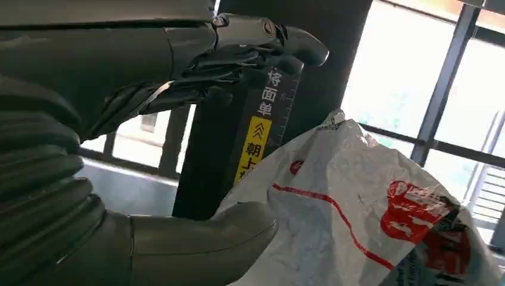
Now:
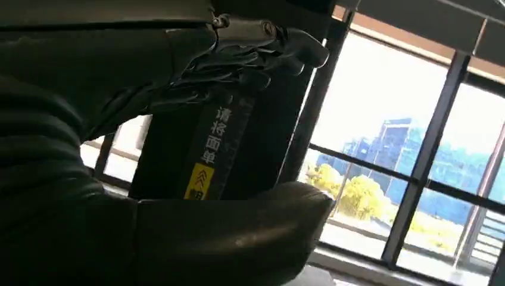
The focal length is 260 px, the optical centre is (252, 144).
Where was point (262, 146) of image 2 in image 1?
[320, 94]
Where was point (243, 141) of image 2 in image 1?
[300, 90]
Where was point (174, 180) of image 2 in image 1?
[230, 135]
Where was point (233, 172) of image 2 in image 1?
[291, 123]
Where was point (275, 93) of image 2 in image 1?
[333, 38]
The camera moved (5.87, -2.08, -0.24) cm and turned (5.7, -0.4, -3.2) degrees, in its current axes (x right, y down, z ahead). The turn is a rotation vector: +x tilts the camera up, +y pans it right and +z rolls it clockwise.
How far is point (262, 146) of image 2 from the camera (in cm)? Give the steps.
Match in image 1: (320, 94)
Lens distortion: small
Corrected for the turn = (320, 94) rotated by (-5.7, 0.4, 3.2) degrees = (323, 124)
Shift in x = 323 − 262 = 61 px
Pixels from centre = 323 − 252 = 71 px
Depth = (focal length × move right − pixels from centre × move ahead) ÷ shift = (260 × 5.87 − 71 × (-0.24)) ÷ 61 = (1526.2 − (-17.04)) ÷ 61 = 1543.24 ÷ 61 = 25.3 cm
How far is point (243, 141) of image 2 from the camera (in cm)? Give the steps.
Match in image 1: (300, 90)
Lens distortion: small
Corrected for the turn = (300, 90) rotated by (-5.7, 0.4, 3.2) degrees = (303, 119)
Shift in x = 303 − 243 = 60 px
Pixels from centre = 303 − 252 = 51 px
Depth = (focal length × move right − pixels from centre × move ahead) ÷ shift = (260 × 5.87 − 51 × (-0.24)) ÷ 60 = (1526.2 − (-12.24)) ÷ 60 = 1538.44 ÷ 60 = 25.6 cm
